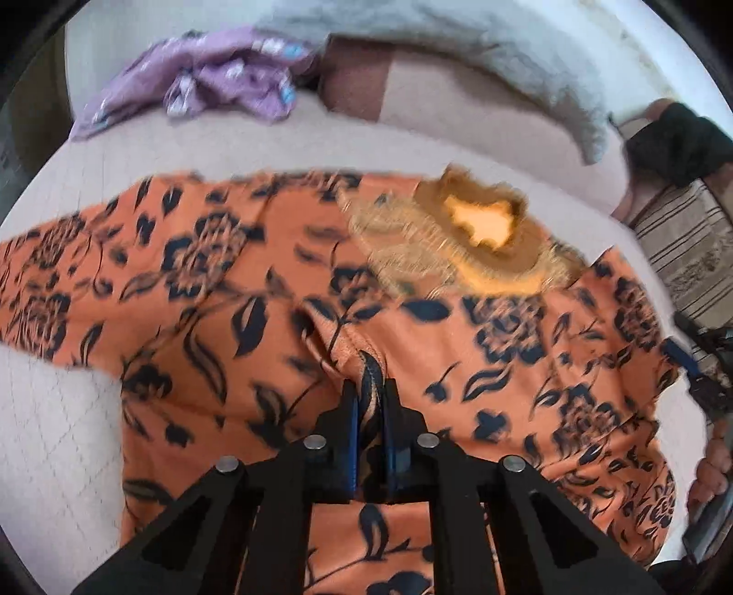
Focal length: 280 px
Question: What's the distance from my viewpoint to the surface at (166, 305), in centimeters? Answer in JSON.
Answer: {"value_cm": 14.1}

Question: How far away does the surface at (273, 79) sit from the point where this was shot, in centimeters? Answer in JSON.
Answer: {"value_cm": 25.7}

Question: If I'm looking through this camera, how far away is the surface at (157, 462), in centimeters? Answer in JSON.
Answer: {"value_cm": 9.4}

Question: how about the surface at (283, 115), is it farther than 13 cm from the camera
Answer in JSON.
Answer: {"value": true}

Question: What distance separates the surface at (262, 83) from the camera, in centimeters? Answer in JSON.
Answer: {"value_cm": 25.2}

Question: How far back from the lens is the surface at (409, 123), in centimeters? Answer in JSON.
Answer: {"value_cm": 37.6}

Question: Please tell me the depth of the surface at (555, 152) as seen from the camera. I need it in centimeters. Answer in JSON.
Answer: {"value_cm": 38.4}

